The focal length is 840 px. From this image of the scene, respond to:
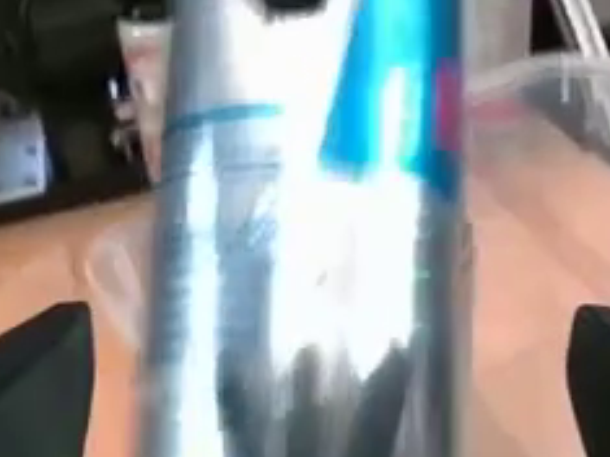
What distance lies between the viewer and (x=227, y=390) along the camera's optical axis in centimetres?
11.7

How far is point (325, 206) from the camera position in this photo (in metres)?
0.124

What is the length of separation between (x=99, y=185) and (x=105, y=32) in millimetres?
116

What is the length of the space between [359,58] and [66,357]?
0.064 meters

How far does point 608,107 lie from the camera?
39.3 centimetres

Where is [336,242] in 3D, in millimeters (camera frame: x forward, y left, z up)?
(123, -4, -2)

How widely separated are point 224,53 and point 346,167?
2.6 centimetres

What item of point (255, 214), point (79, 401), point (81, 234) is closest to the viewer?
point (79, 401)

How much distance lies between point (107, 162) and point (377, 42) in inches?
19.93

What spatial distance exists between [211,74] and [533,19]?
562 millimetres

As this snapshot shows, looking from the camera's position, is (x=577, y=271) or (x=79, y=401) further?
(x=577, y=271)

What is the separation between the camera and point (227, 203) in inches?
4.88

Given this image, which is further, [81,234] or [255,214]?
[81,234]

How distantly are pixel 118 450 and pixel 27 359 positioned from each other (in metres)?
0.347

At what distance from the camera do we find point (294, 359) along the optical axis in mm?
118

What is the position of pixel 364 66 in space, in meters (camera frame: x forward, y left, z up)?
(0.128, -0.009, 0.025)

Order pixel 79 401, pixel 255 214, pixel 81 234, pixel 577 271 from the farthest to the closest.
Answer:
pixel 81 234, pixel 577 271, pixel 255 214, pixel 79 401

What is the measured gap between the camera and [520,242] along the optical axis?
20.95 inches

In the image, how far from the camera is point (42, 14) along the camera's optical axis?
1.725 feet

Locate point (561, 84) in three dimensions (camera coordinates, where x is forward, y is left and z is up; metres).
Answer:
(0.398, -0.118, 0.067)

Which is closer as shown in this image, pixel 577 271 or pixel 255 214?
pixel 255 214

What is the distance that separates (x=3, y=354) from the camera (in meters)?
0.086

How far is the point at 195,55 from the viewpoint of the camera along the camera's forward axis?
0.133 metres
